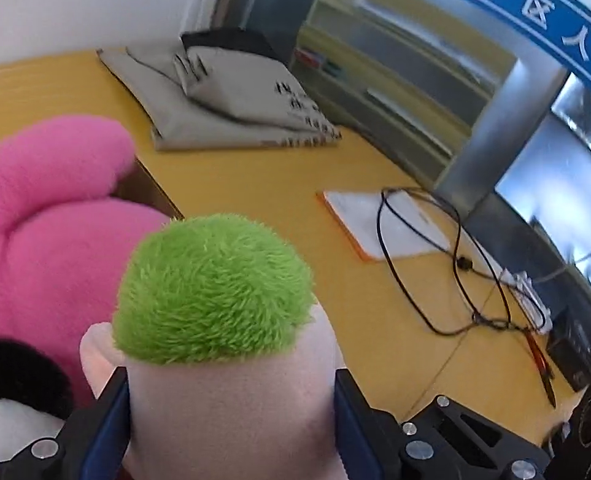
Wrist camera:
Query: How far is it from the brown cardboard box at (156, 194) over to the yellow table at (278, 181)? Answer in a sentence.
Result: Going straight from the brown cardboard box at (156, 194) to the yellow table at (278, 181) covers 232 mm.
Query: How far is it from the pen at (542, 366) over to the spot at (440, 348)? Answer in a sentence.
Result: Going straight from the pen at (542, 366) to the spot at (440, 348) covers 210 mm.
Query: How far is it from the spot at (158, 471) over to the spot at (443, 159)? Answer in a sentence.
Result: Going straight from the spot at (158, 471) to the spot at (443, 159) covers 640 mm.
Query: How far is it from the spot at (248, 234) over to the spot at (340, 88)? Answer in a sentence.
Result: Going straight from the spot at (248, 234) to the spot at (340, 88) covers 664 mm.
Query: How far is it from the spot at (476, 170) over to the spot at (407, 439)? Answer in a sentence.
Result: Going straight from the spot at (476, 170) to the spot at (407, 439) covers 603 mm.
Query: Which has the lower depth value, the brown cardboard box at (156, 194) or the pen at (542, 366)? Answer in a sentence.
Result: Of the brown cardboard box at (156, 194) and the pen at (542, 366), the camera is closer to the brown cardboard box.
